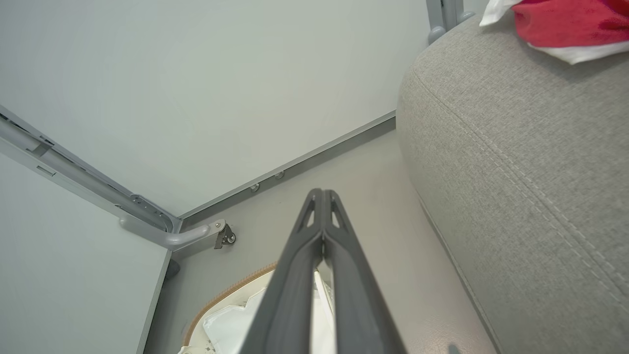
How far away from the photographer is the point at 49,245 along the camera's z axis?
48.6cm

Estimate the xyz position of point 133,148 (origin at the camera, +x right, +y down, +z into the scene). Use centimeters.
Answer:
(-48.9, -7.7, 64.0)

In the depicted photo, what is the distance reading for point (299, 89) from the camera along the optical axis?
0.591 metres

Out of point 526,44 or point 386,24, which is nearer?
point 526,44

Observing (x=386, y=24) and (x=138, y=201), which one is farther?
(x=138, y=201)

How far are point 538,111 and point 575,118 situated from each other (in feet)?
0.076

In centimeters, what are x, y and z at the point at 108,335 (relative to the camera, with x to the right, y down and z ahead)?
(-46.6, 35.9, 51.7)

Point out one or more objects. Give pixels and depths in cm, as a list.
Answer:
- seat [515,172]: 17.5 cm
- basket [231,290]: 45.3 cm
- clothing [565,22]: 15.8 cm

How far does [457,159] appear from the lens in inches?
8.98

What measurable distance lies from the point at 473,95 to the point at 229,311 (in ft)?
1.714

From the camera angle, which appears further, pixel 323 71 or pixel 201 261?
pixel 201 261

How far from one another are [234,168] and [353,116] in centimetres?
38.4

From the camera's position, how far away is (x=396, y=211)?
562mm

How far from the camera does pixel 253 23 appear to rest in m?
0.484

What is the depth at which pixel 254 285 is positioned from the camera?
1.499 feet

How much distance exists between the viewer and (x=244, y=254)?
27.68 inches

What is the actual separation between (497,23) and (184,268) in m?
0.958

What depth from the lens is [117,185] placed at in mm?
714
